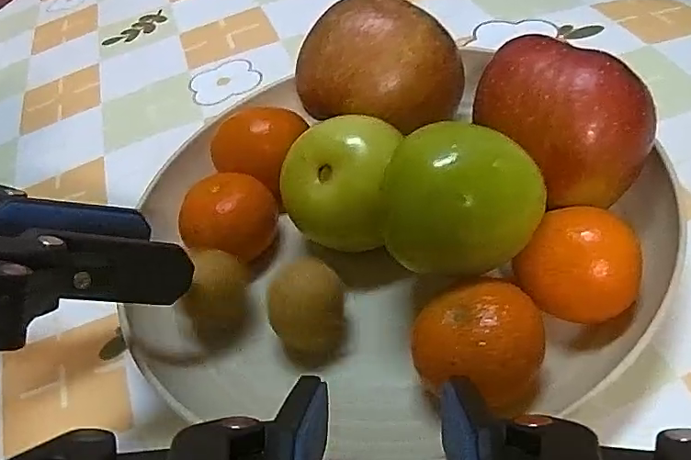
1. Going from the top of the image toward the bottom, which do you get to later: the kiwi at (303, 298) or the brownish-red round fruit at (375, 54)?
The kiwi
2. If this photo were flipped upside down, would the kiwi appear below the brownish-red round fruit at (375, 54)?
No
